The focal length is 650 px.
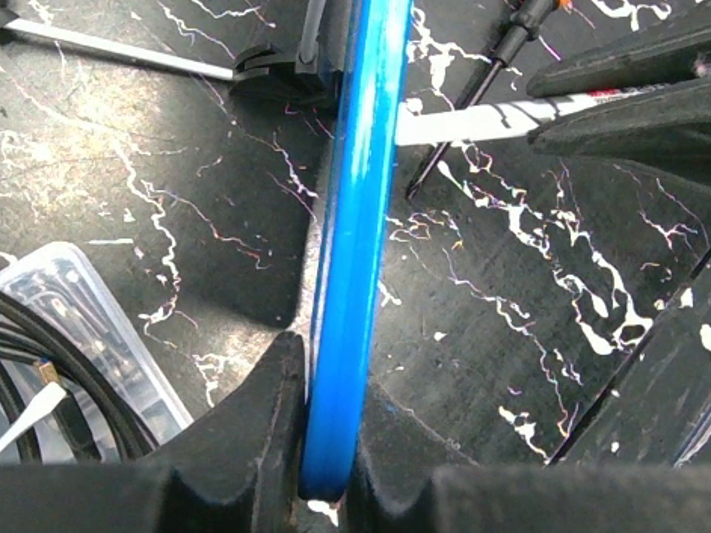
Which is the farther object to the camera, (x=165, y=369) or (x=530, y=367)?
(x=530, y=367)

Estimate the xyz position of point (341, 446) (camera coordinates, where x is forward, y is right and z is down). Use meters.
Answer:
(0.089, -0.002, 0.024)

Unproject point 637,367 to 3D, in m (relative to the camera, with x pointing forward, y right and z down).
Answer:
(0.372, 0.158, 0.057)

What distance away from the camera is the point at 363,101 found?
8.3 centimetres

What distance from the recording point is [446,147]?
0.320 metres

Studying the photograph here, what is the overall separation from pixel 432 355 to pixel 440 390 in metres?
0.018

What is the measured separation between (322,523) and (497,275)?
0.148 metres

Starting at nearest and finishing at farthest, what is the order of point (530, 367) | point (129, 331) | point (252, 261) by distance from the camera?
point (129, 331) → point (252, 261) → point (530, 367)

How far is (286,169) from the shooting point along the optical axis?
0.293 meters

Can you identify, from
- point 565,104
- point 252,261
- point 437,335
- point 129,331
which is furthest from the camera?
point 437,335

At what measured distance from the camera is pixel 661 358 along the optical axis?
1.242 feet

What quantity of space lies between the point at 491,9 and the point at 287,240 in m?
0.158

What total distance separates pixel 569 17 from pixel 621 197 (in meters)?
0.100

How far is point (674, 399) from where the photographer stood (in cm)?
38.3

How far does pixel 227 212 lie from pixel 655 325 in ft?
0.824

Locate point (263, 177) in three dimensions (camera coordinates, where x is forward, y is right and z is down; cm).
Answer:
(28.9, -4.1, -4.0)

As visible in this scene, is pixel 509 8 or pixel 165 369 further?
pixel 509 8

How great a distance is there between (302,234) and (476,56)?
0.127m

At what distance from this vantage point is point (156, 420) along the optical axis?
0.243 meters

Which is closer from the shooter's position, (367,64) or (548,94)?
(367,64)

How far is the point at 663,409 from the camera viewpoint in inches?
14.97

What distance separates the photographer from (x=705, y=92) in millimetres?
157

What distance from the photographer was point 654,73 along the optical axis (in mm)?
175
